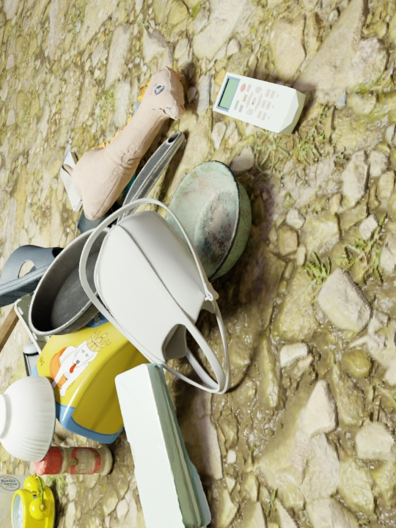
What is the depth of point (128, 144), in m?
1.00
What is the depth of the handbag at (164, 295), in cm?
78.0
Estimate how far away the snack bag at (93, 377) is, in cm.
96.1
